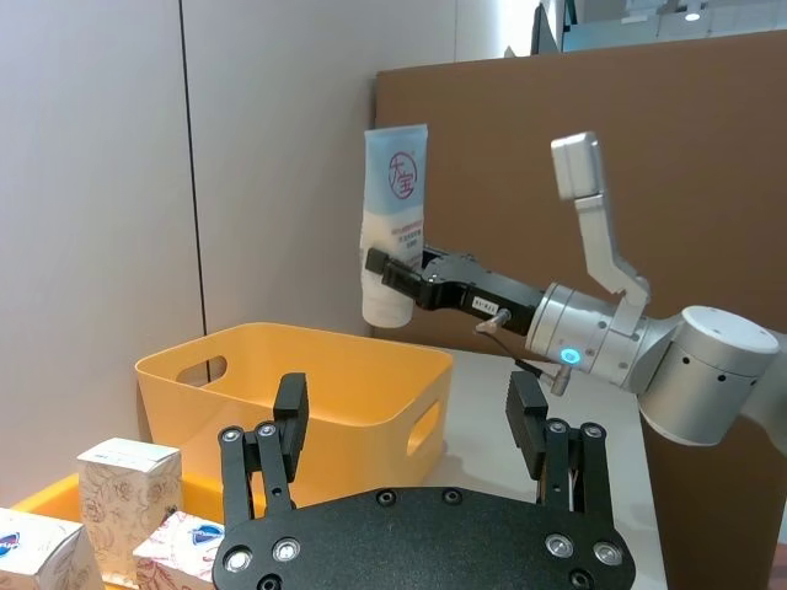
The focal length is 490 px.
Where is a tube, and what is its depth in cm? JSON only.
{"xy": [391, 228], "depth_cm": 39.9}
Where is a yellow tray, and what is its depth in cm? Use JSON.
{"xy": [58, 500], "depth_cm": 36.0}
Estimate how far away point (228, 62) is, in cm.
57.1
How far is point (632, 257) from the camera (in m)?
0.765
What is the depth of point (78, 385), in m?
0.440
